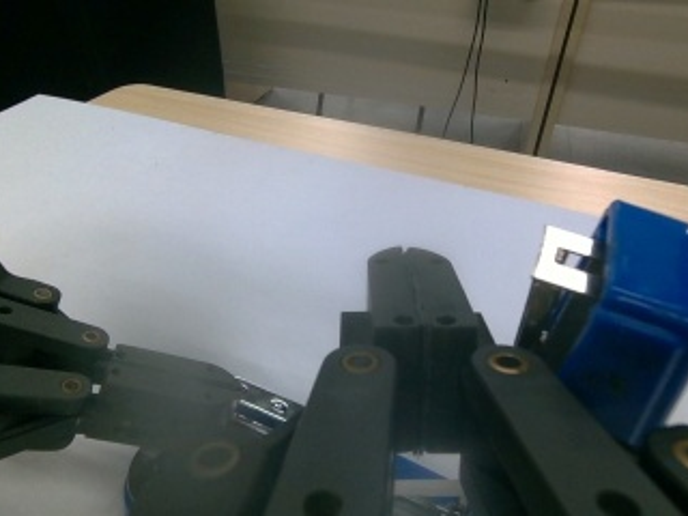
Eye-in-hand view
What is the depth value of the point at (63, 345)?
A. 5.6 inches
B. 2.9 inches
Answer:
A
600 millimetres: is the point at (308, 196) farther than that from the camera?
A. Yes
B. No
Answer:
B
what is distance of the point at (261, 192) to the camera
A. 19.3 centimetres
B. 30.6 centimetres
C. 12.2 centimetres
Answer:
B
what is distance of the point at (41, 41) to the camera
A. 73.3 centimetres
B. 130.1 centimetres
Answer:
A
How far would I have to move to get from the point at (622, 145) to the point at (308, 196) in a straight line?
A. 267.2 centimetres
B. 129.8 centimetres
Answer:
B
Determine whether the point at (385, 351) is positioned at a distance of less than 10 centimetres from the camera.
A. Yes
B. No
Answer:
A
